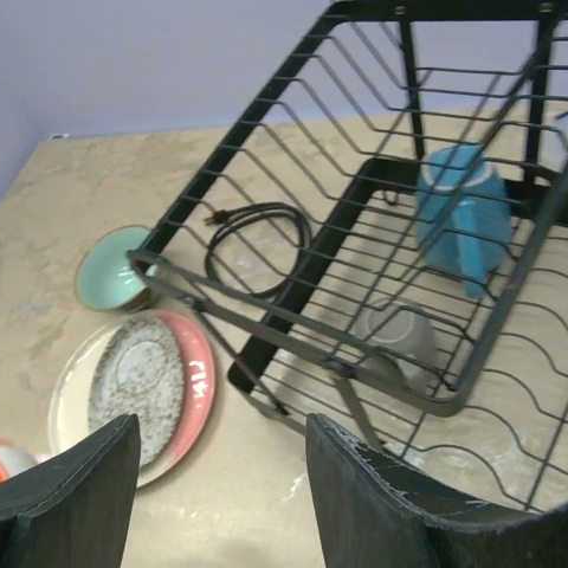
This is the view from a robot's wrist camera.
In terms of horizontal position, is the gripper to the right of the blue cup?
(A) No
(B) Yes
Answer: A
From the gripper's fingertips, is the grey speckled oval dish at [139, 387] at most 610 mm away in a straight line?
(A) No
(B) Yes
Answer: B
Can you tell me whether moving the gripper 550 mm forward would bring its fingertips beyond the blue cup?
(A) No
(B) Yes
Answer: B
